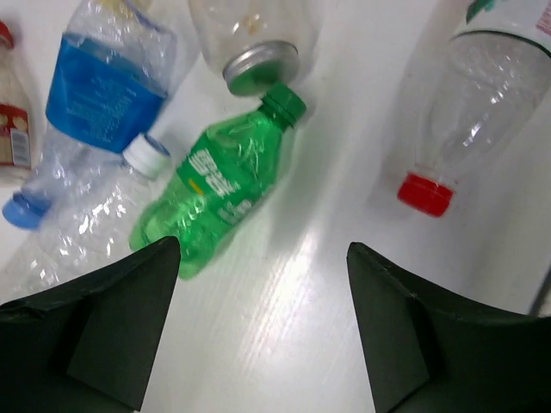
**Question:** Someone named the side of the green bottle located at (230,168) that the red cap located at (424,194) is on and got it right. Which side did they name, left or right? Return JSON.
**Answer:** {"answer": "right"}

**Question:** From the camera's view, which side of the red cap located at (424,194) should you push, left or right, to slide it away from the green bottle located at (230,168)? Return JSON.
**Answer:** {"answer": "left"}

